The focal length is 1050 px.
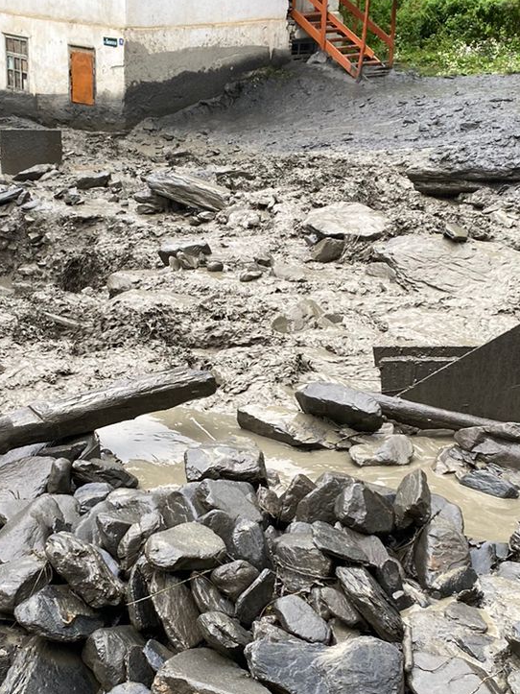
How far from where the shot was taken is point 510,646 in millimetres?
5793

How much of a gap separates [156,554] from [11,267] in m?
10.5

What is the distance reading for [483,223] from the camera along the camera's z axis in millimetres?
14683

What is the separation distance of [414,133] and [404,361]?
10.5 meters

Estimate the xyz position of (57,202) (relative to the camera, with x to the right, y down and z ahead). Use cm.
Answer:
(-314, -222, 1626)

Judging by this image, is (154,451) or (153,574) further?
(154,451)

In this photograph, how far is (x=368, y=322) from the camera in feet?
40.3

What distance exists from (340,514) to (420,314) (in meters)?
6.11

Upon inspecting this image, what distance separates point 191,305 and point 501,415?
486 centimetres

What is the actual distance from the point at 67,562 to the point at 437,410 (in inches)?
166

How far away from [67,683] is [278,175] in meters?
12.6

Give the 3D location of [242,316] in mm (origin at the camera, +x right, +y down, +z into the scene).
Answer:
(-218, -355, 12565)

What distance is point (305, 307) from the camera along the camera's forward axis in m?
12.5

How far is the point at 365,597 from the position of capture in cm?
587

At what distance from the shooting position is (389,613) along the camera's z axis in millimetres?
5877

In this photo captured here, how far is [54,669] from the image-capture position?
19.4 ft

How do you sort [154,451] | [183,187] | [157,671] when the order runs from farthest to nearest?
[183,187]
[154,451]
[157,671]

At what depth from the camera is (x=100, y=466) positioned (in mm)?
7845

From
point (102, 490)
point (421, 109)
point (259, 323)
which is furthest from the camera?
point (421, 109)

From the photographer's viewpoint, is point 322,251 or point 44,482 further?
point 322,251

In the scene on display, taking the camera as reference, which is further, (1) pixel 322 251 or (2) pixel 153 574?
(1) pixel 322 251

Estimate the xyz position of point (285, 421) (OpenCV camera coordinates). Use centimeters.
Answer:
(22, 66, 918)

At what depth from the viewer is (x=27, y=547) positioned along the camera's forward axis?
21.8ft
